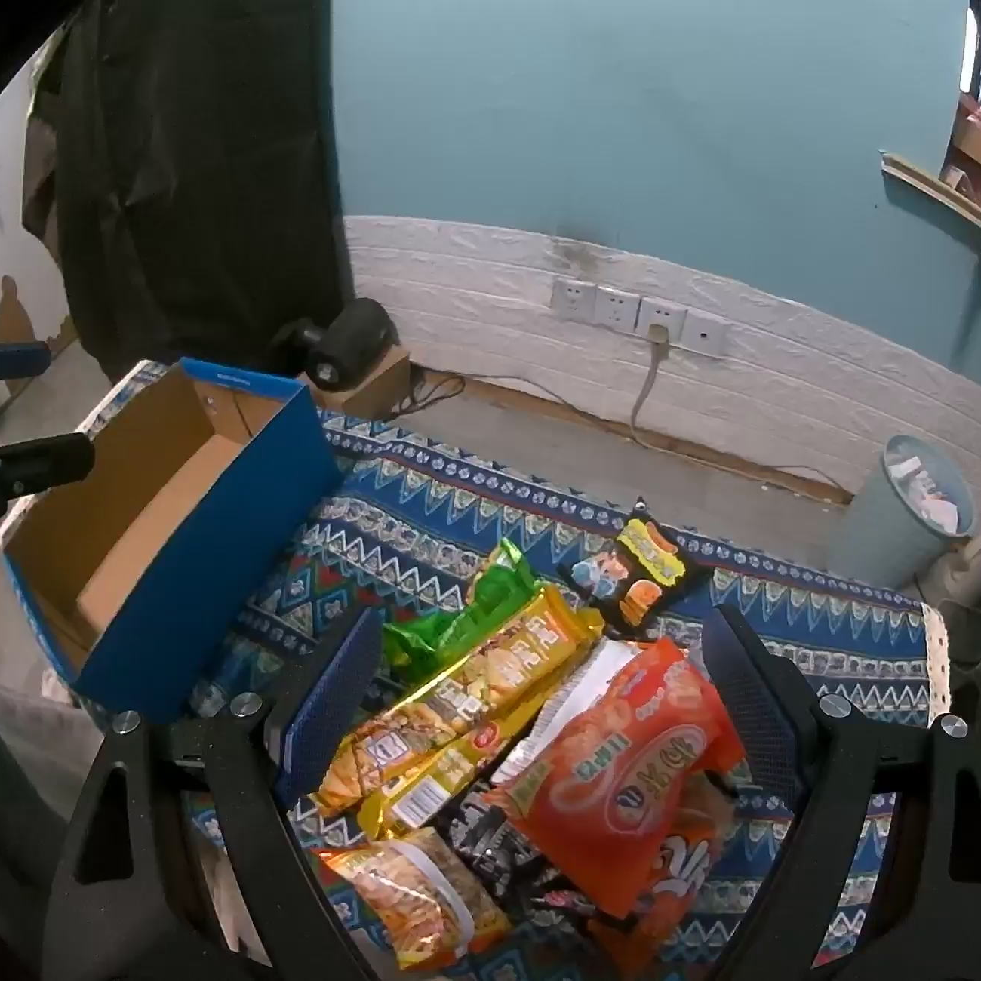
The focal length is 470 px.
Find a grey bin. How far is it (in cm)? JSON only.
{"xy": [884, 542], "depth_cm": 66.6}
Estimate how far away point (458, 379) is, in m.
1.093
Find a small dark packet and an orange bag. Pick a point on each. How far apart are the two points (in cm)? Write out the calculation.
Small dark packet: at (645, 570), depth: about 34.0 cm
Orange bag: at (595, 802), depth: about 20.1 cm
Gap in the image plane: about 11.3 cm
Depth gap = 34.0 - 20.1 = 13.9 cm
Distance = sqrt(gap in the image plane^2 + depth gap^2) = sqrt(11.3^2 + 13.9^2) = 17.9 cm
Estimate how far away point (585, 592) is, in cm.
35.5
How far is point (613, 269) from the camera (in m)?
0.772
